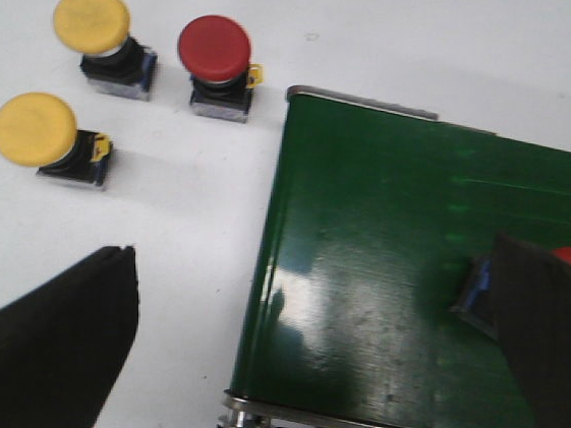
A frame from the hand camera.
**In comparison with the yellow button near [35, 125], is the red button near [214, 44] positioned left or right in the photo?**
right

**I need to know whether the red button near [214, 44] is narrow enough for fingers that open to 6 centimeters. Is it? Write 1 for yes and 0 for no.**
1

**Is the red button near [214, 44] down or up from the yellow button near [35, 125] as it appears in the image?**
up

